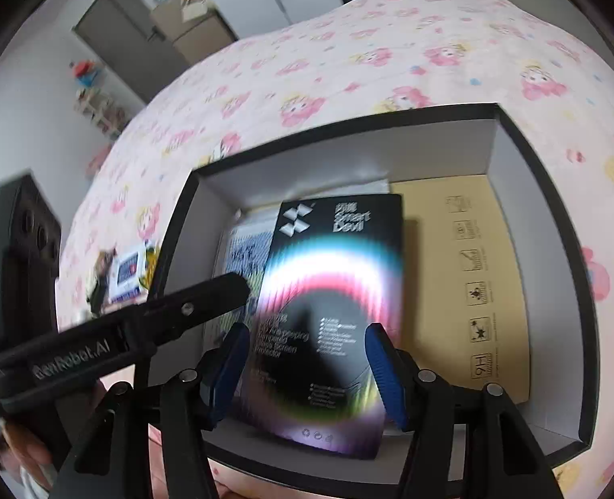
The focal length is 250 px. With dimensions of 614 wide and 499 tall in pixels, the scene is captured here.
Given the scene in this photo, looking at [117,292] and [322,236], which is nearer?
[322,236]

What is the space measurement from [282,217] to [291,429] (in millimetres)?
161

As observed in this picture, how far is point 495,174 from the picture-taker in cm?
17.2

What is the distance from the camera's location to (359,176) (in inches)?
8.79

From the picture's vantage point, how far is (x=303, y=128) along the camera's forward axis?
1.120ft

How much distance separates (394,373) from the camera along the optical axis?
7.7 cm

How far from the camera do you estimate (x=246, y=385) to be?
155mm

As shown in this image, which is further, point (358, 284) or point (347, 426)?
point (358, 284)

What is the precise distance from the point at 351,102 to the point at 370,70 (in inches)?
4.37

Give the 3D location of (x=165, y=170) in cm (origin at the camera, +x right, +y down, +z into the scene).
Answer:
(-30.2, -17.4, 45.0)

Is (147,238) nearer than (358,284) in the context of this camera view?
No

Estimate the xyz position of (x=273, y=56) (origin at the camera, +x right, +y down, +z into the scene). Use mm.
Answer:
(-96, -570, 557)

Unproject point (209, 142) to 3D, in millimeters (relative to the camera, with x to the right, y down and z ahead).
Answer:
(-191, -213, 428)

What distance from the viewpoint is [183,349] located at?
0.621ft

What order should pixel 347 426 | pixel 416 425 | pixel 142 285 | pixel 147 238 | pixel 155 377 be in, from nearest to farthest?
pixel 416 425, pixel 347 426, pixel 155 377, pixel 142 285, pixel 147 238

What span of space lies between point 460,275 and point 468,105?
0.442 ft

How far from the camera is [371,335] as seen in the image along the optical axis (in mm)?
107

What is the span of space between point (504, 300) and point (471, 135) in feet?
0.446

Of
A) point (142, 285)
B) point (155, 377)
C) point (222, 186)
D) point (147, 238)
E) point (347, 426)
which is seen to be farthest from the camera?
point (147, 238)

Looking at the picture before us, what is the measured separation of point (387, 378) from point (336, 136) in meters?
0.174

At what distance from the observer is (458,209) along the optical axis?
186mm

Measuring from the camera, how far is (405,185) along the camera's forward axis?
21.6 centimetres

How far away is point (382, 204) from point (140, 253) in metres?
0.394
